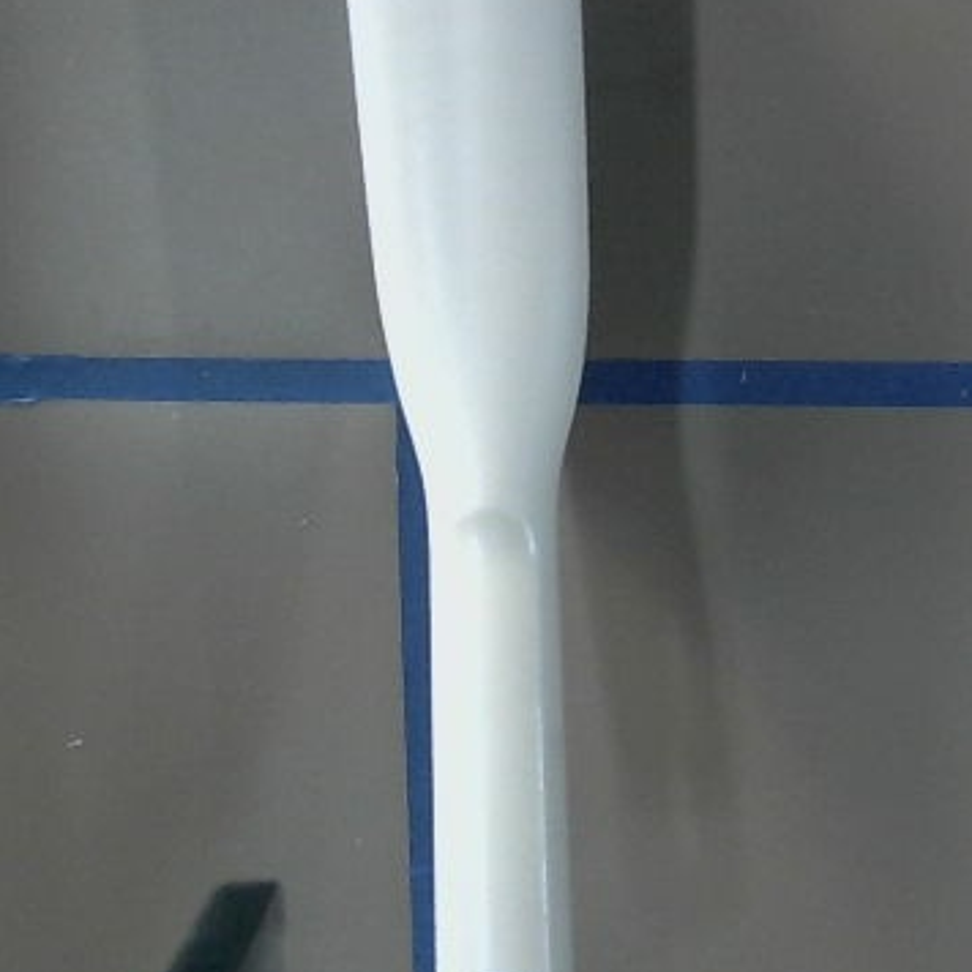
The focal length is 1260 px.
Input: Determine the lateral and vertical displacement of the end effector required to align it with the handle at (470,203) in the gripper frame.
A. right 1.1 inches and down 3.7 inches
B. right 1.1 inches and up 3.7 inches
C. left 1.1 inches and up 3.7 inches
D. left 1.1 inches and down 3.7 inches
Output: C
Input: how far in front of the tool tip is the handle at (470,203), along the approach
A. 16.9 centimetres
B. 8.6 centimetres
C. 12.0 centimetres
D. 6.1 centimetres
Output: D
